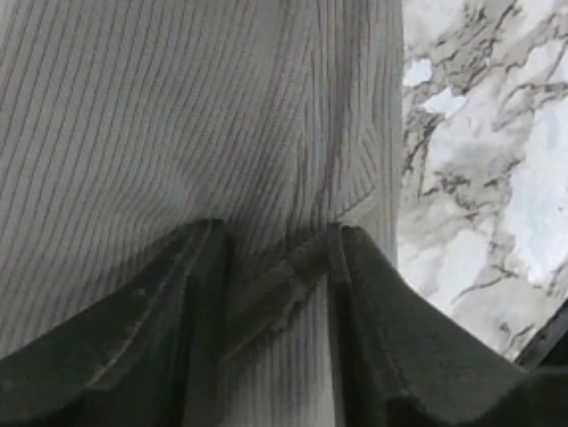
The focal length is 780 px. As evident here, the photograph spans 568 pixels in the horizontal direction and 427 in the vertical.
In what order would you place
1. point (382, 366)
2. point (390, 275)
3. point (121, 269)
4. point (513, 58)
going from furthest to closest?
point (513, 58) → point (121, 269) → point (390, 275) → point (382, 366)

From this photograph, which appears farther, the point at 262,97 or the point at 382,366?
the point at 262,97

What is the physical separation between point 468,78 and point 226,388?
0.090 meters

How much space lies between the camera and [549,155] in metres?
0.199

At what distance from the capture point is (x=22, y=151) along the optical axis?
0.426 ft

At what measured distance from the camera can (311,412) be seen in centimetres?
15.6

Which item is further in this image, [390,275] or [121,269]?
[121,269]

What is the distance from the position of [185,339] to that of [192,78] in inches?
1.95

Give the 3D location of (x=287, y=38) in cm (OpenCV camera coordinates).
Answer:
(0.1, -3.5, 15.1)

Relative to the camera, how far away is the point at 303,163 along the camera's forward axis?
0.156 m

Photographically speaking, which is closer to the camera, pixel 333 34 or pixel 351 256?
pixel 351 256

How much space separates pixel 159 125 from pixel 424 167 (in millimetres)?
68

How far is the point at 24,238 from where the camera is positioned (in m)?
0.132

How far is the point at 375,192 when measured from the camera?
0.166 meters

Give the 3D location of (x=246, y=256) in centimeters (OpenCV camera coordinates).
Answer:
(-0.7, 0.8, 15.4)

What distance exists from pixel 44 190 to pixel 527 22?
0.122 metres

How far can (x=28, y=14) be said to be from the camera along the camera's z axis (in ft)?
0.418

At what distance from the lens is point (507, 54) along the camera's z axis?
0.185 metres

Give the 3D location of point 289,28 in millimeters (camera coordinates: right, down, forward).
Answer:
(1, -36, 151)

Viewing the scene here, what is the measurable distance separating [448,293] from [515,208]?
2.9 centimetres

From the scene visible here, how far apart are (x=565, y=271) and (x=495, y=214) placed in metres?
0.033

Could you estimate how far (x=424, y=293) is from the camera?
188mm

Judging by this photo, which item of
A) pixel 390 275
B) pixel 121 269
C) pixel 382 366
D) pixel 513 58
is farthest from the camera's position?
pixel 513 58
